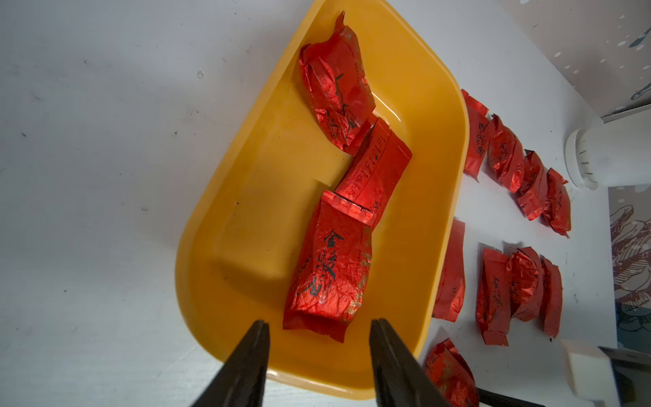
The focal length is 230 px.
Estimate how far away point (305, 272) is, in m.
0.166
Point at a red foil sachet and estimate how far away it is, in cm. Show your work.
Position in the image: (331, 273)
Edge pixels: (299, 257), (367, 277)
Size in pixels = √((367 - 299)² + (277 - 257)²) = 71 px
Actual size ≈ 5.5 cm
Distance = focal length · actual size / size in pixels = 230 · 5.5 / 71 = 17.8 cm
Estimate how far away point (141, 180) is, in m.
0.150
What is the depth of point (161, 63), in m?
0.163
